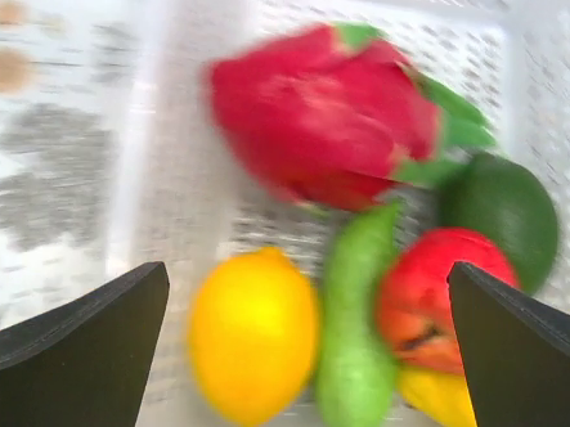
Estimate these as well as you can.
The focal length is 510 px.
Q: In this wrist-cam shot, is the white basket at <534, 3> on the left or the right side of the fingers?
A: right
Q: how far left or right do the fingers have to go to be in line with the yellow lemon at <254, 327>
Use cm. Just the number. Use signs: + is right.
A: -2.5
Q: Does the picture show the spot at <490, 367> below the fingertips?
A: yes
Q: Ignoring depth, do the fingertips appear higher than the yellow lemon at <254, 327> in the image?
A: yes
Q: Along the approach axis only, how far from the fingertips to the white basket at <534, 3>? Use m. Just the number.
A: 0.243
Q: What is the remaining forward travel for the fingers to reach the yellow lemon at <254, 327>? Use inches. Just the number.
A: 1.2
